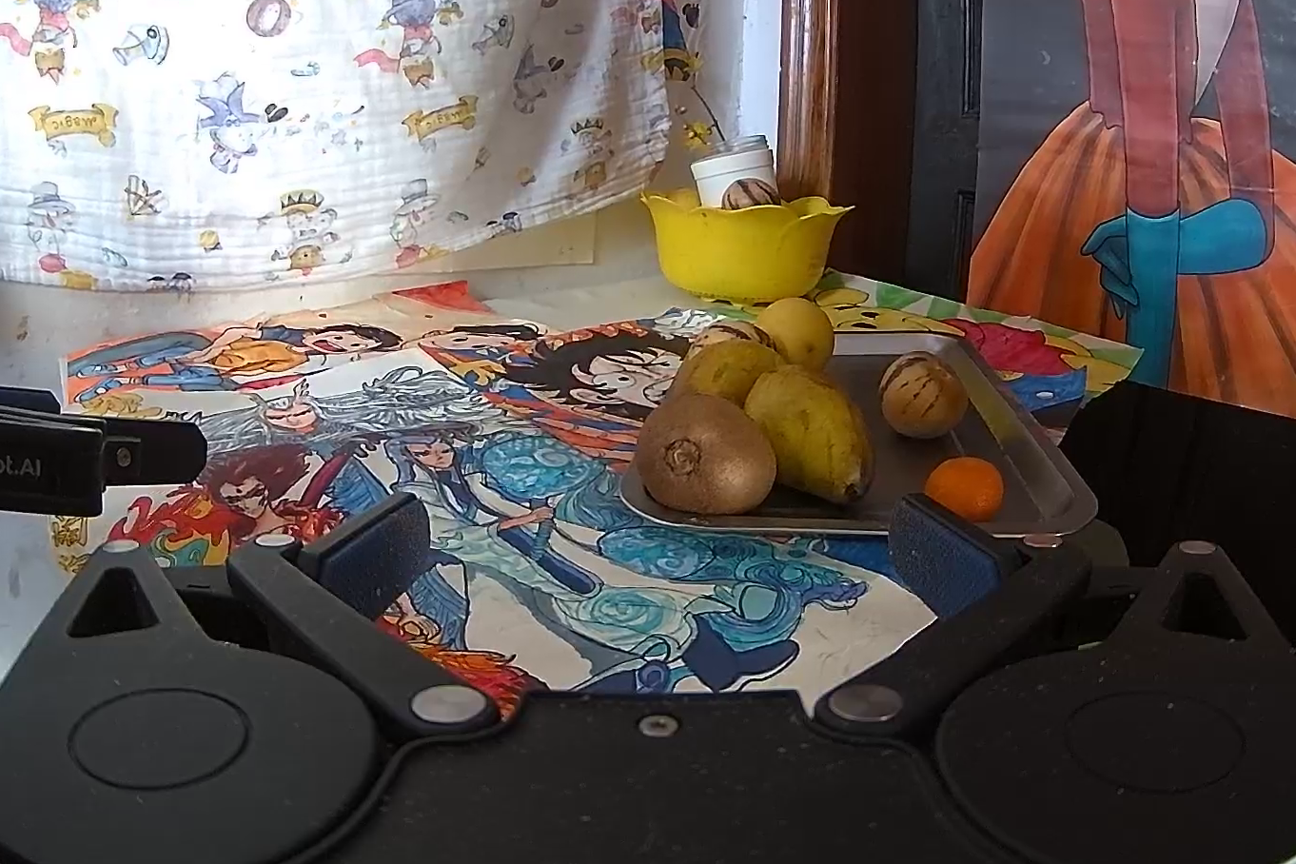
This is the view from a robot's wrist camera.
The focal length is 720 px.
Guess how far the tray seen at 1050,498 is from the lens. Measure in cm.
roughly 27.6 cm
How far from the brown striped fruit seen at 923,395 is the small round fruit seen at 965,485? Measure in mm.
roughly 90 mm
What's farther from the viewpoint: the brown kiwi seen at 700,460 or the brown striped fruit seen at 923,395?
the brown striped fruit
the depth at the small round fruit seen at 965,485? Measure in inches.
roughly 10.5 in
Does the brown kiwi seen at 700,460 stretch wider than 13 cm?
no
